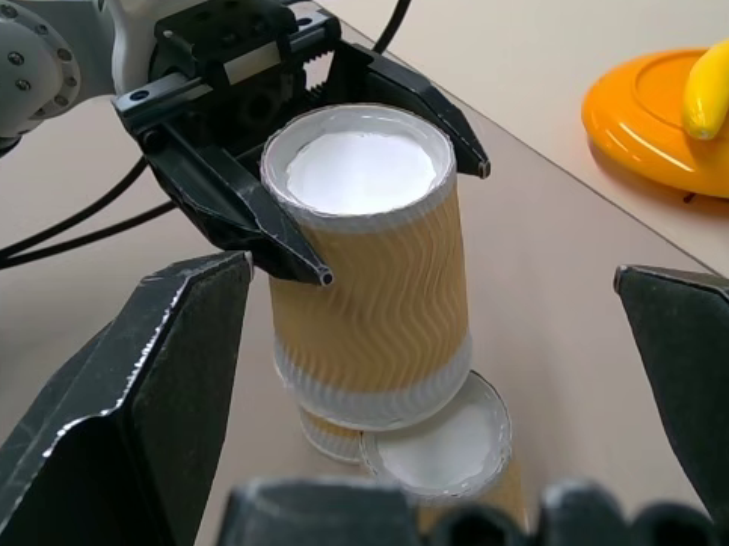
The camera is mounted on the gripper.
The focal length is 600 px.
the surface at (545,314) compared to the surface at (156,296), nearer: The surface at (156,296).
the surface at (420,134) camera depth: 17.7 cm.
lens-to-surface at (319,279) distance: 15.0 cm.
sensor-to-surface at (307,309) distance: 17.9 cm.
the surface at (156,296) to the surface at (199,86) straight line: 12.4 cm.
